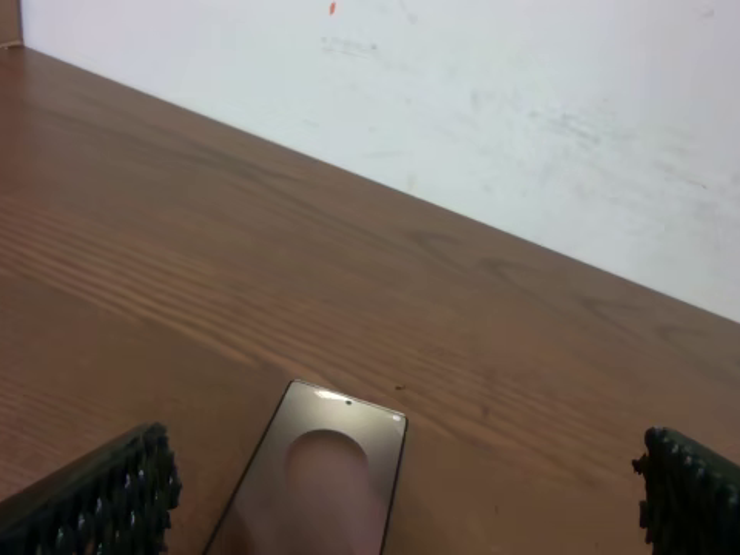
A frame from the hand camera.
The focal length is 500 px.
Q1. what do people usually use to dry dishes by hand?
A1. A tea towel

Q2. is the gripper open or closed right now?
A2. Open, jaws wide apart

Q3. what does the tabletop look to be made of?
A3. Wood or wood-look laminate

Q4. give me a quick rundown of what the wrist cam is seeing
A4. A brown wood-grain surface runs diagonally across the view, with a scuffed white wall behind it. A flat, shiny grey rectangular object with a rounded shape on its face lies near the bottom, partly cut off by the frame. Dark, textured gripper fingers show at the lower left and right corners.

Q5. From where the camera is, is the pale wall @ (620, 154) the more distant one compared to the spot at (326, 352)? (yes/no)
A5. Yes.

